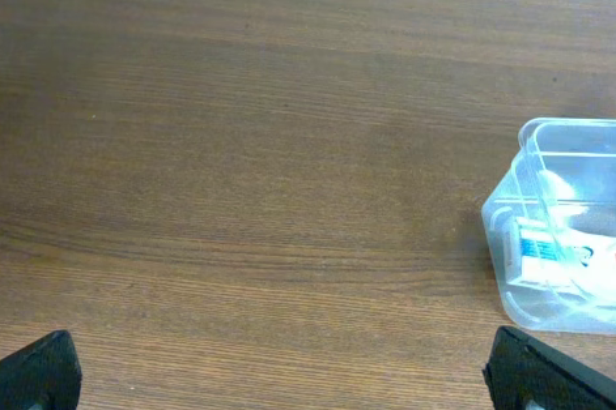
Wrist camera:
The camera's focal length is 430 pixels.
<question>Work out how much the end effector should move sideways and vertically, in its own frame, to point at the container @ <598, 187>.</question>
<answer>Right: 26.7 centimeters, down: 7.5 centimeters</answer>
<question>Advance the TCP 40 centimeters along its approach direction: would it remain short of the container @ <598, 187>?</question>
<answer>No</answer>
